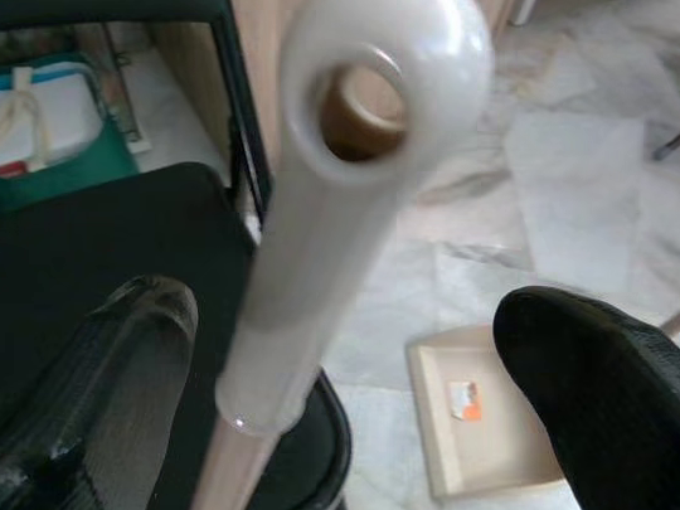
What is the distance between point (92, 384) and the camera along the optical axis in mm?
61

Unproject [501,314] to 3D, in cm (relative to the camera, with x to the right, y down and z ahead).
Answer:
(3.3, 1.2, 10.4)

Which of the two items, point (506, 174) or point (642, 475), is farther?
point (506, 174)

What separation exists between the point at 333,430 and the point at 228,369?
0.292 meters

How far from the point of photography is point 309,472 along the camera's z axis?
36.9 centimetres

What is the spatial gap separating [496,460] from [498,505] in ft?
0.214

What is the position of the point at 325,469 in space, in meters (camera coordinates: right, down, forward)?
(-0.011, 0.162, 0.375)

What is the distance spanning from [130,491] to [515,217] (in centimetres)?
110.4

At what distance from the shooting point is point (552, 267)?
40.43 inches

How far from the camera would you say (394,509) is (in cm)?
74.0

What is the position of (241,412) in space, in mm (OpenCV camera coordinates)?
(-25, 40, 125)

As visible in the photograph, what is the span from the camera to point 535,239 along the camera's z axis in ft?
3.492

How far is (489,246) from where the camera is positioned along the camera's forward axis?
1040 millimetres

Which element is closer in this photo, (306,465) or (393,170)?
(393,170)

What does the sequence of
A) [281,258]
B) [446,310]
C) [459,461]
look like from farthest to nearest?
[446,310]
[459,461]
[281,258]

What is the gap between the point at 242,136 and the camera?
0.457m

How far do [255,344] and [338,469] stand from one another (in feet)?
1.010

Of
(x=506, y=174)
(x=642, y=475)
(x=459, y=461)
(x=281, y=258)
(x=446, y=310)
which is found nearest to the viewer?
(x=642, y=475)

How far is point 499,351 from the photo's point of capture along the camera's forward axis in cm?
10.5

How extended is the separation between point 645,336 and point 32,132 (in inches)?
35.77

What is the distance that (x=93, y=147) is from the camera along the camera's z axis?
80.1 centimetres

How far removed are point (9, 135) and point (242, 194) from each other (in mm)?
489

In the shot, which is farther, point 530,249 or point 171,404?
point 530,249
